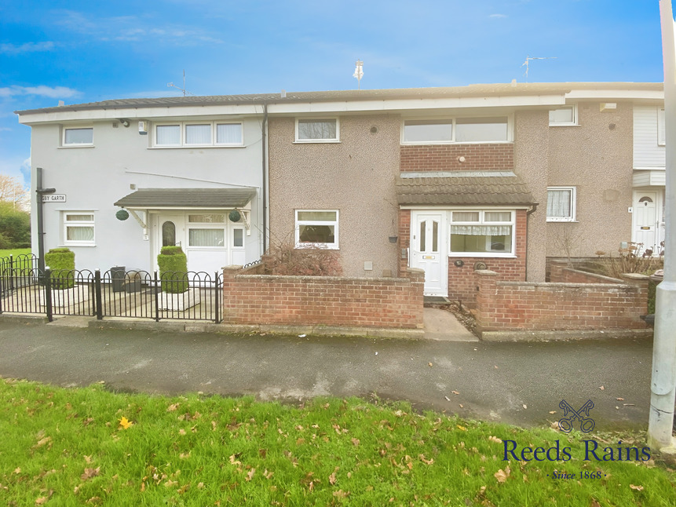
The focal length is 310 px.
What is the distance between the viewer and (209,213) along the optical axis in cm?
930

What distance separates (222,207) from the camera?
813cm

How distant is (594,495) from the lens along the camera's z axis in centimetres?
209

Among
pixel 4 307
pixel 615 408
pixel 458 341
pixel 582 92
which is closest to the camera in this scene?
pixel 615 408

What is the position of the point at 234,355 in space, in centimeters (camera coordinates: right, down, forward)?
(-156, 155, 464)

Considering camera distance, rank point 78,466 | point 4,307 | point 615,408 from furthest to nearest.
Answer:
point 4,307, point 615,408, point 78,466

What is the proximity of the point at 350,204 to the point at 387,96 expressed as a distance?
304cm

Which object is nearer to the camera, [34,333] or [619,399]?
[619,399]

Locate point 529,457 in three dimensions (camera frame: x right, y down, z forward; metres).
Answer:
(1.54, 1.64, 2.47)

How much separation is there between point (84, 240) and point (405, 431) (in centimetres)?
1136

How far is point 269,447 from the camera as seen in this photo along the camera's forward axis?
8.54 feet

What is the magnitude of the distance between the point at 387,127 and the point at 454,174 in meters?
2.29

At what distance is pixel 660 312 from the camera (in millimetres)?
2604

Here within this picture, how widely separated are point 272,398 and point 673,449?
359 centimetres

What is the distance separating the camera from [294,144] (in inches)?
354

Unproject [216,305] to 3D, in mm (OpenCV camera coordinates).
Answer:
(-2274, 976, 5750)

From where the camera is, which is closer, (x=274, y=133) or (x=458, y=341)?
(x=458, y=341)

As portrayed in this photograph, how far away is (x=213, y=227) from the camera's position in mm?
9375

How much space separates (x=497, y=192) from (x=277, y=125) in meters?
6.35

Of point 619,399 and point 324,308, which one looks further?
point 324,308

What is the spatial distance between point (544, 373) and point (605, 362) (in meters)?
1.06

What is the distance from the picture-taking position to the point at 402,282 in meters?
5.43

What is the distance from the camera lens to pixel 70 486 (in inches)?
86.7
